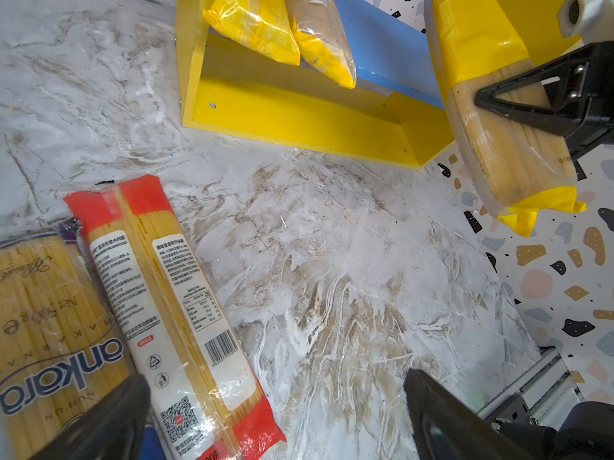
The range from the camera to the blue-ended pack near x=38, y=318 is 17 cm.
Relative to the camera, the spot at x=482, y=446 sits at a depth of 6 cm.
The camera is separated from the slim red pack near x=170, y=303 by 22 cm.
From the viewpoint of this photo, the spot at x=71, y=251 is 20 cm away.
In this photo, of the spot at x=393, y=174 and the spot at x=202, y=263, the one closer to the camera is the spot at x=202, y=263.
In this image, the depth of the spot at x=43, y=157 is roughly 24 cm.
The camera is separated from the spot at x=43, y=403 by 15 cm.
